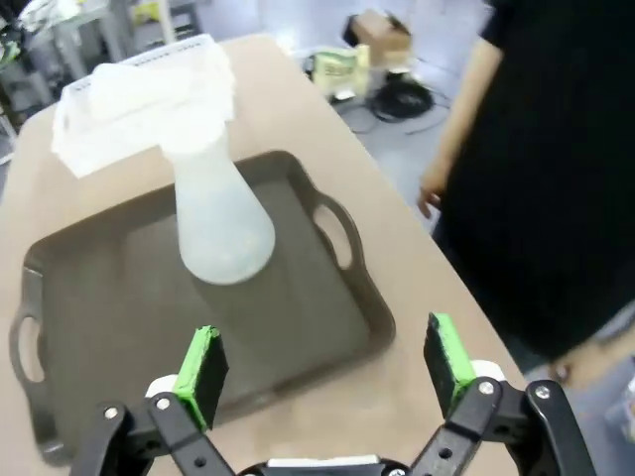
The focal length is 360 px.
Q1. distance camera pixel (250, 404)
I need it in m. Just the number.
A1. 0.305

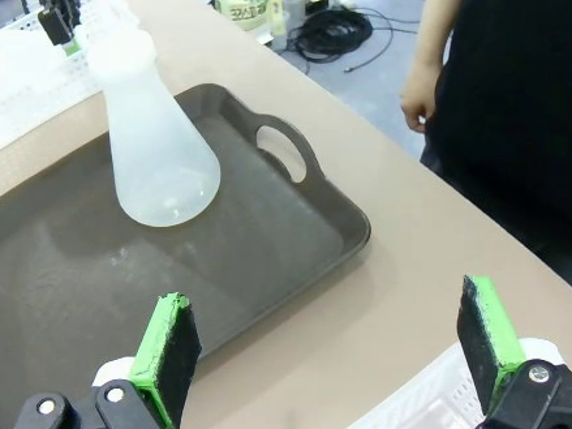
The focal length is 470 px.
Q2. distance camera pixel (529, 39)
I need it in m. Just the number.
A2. 0.390

